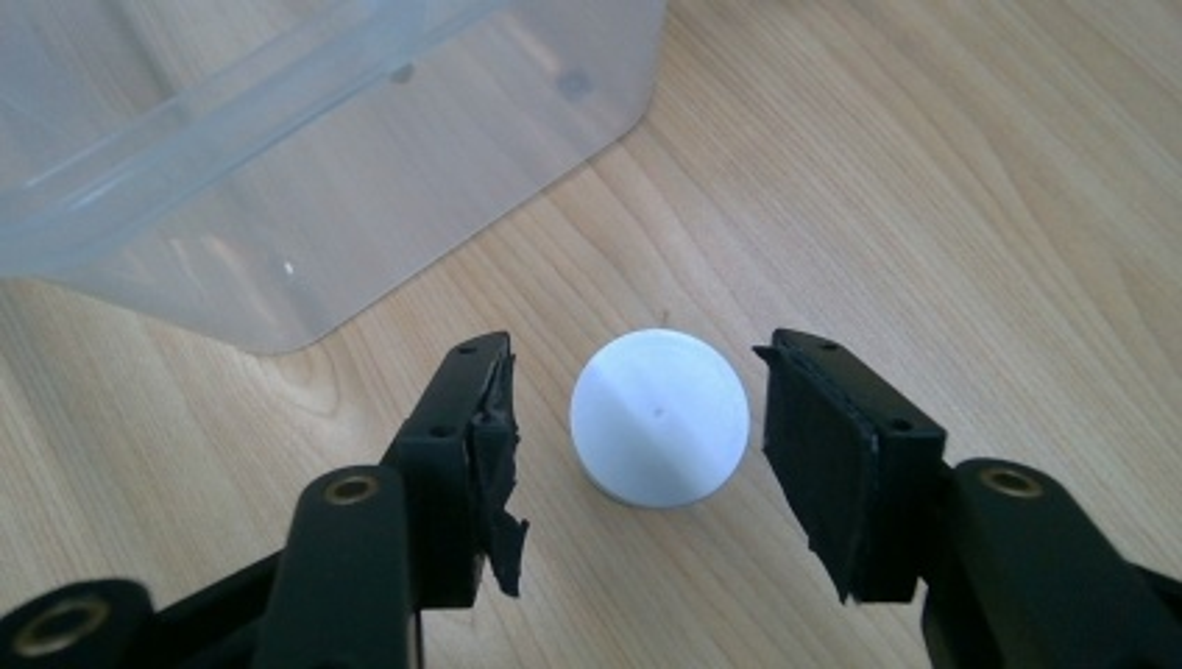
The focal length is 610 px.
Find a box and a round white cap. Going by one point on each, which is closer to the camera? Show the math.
Box: at (263, 146), depth ≈ 11.1 cm
Round white cap: at (659, 400), depth ≈ 13.4 cm
Comparison: 11.1 < 13.4
Answer: box
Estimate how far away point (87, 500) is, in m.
0.181
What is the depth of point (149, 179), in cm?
10.3
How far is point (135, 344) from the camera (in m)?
0.194
